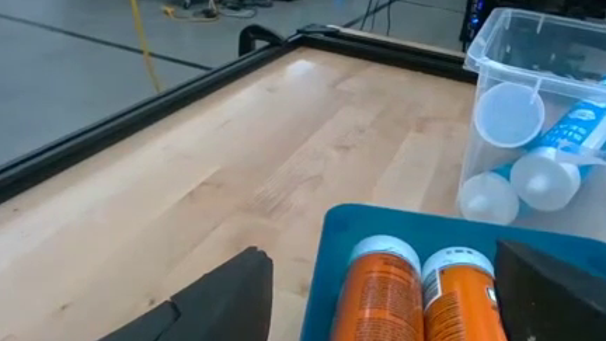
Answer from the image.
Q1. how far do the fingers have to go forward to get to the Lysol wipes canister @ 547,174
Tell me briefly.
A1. 0.213 meters along the approach axis.

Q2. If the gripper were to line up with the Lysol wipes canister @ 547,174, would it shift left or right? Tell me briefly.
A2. Confirmed: right.

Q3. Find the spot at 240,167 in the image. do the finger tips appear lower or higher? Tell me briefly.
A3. In the image, the finger tips appear lower than the spot at 240,167.

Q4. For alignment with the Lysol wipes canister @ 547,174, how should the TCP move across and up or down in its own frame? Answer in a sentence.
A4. Shift 0.142 meters to the right and 0.057 meters down.

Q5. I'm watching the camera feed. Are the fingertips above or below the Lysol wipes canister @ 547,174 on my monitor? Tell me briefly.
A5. In the image, the fingertips are below the Lysol wipes canister @ 547,174.

